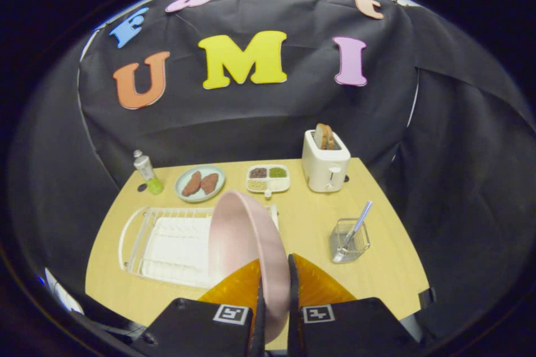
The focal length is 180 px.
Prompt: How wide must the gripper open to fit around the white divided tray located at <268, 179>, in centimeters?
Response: About 16.7cm

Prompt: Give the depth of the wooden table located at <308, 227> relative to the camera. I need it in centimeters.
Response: About 53.0cm

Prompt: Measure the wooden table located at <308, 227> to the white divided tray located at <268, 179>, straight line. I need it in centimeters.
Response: About 27.3cm

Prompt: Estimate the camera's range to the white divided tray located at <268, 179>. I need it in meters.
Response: About 0.692m

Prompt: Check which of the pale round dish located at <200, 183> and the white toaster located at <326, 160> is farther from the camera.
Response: The pale round dish

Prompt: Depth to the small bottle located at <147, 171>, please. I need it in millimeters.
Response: About 530mm

